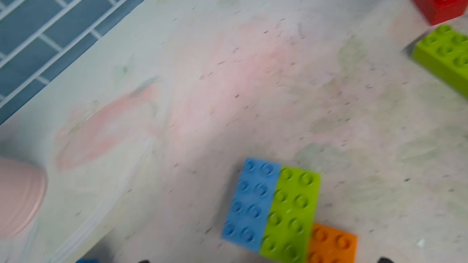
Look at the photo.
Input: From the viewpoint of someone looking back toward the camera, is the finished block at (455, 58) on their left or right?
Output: Left
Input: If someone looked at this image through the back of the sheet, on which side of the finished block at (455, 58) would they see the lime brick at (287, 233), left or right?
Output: Right
